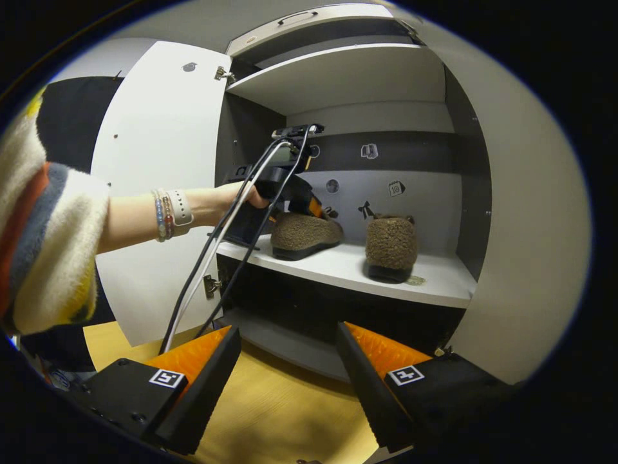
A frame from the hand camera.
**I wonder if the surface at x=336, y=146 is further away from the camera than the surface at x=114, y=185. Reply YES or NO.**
YES.

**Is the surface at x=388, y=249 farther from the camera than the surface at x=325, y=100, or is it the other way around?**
The surface at x=325, y=100.

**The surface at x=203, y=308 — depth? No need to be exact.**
37 cm.

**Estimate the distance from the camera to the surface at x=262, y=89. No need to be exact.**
40 cm.

